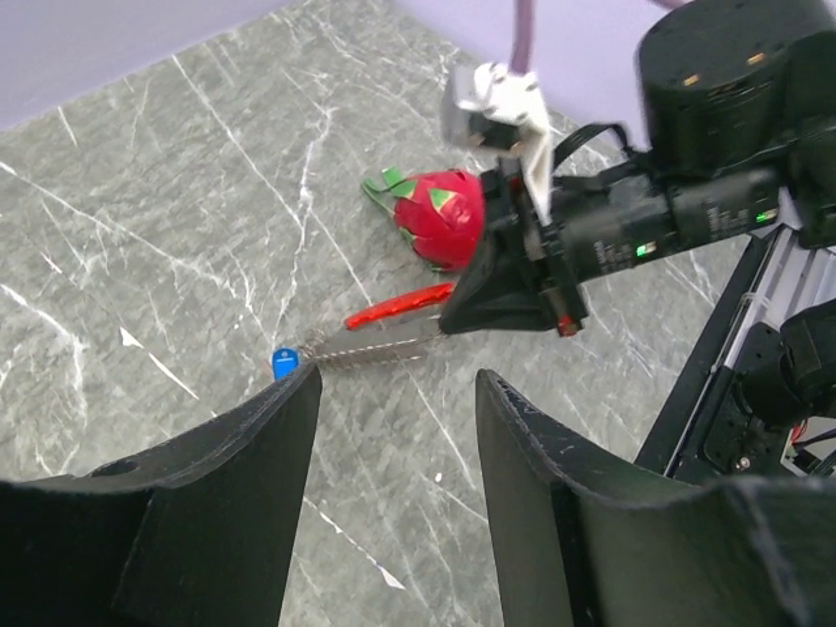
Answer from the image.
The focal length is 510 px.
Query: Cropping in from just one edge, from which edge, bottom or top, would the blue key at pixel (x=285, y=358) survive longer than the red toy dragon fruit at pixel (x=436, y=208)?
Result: top
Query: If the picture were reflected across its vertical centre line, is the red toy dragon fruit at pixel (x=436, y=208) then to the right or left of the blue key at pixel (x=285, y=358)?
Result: left
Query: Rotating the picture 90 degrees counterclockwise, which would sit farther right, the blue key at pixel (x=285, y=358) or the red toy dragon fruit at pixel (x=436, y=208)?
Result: the blue key
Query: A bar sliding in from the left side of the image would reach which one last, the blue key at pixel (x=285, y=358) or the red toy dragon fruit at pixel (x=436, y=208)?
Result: the red toy dragon fruit
